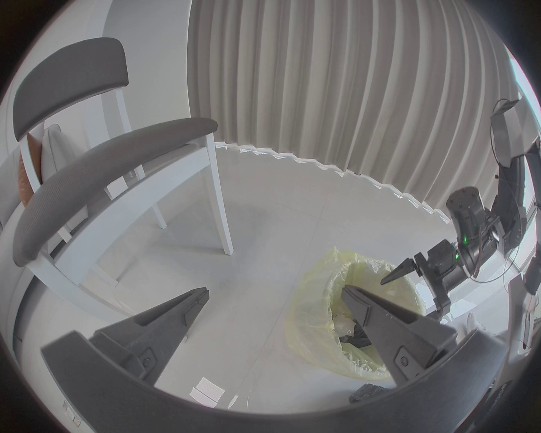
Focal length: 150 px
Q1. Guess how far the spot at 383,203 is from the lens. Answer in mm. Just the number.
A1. 886

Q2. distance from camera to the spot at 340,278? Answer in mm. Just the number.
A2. 250

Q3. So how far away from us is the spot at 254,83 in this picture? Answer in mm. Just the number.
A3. 1039

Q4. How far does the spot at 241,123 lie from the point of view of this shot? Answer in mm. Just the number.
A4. 1307

